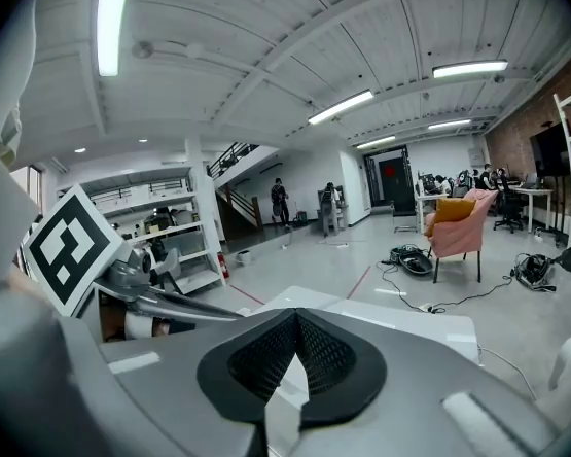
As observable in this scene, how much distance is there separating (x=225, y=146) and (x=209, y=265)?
5277mm

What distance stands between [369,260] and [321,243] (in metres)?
1.475

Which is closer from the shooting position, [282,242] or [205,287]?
[205,287]

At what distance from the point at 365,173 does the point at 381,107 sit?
3222mm

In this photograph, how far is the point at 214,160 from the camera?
733.9 centimetres

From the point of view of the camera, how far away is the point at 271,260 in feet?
9.761

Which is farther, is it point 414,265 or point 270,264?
point 270,264

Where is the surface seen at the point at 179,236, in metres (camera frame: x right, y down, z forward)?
(-1.486, 0.100, 1.973)

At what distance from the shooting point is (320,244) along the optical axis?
3404 mm

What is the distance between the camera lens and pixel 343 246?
9.537 ft

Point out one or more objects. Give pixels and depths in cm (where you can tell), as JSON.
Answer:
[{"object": "table", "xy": [379, 318], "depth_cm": 54.8}, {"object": "pink chair", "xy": [460, 223]}]

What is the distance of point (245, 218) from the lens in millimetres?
5829

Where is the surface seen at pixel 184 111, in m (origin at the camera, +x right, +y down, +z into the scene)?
(-1.703, -1.943, 2.027)

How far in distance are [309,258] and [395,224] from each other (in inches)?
108.04

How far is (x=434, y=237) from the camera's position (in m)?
1.113

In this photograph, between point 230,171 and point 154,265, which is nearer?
point 154,265

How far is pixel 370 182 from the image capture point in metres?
5.683

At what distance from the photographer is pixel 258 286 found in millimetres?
2034
